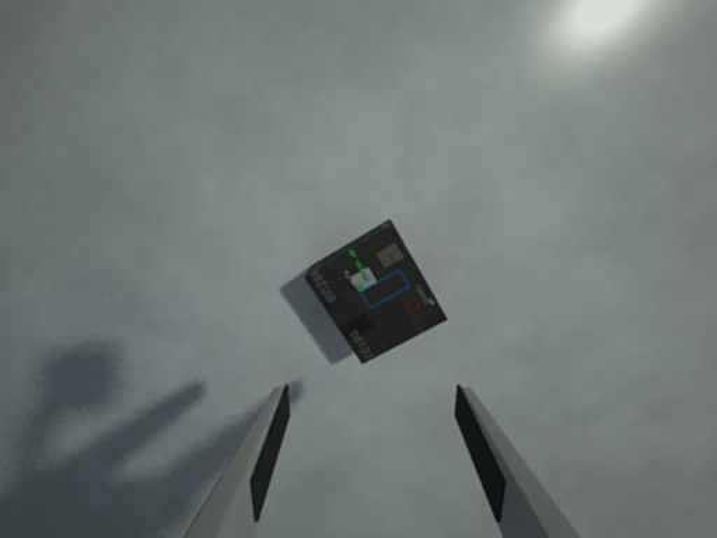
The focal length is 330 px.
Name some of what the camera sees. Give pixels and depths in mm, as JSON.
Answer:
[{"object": "box", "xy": [376, 293], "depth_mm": 182}]

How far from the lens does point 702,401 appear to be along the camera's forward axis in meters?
0.229

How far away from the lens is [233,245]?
0.673 ft

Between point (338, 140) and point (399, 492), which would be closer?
point (338, 140)

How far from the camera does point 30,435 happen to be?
9.66 inches

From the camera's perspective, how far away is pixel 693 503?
253 mm

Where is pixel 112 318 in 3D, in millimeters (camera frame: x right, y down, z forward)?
(-165, 33, 219)

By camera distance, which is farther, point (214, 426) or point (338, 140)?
point (214, 426)

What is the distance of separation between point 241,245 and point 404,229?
10.2 cm

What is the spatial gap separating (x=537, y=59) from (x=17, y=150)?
300 millimetres

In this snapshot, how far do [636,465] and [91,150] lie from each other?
1.402 ft

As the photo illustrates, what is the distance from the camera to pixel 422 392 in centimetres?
23.1

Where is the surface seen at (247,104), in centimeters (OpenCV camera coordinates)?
(-6.3, -9.3, 18.4)

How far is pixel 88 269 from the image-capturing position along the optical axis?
0.691ft

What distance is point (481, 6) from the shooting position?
0.170m

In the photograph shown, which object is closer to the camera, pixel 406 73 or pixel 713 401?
pixel 406 73

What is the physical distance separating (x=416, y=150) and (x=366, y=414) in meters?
0.182

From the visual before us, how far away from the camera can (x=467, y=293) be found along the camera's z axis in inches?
8.31
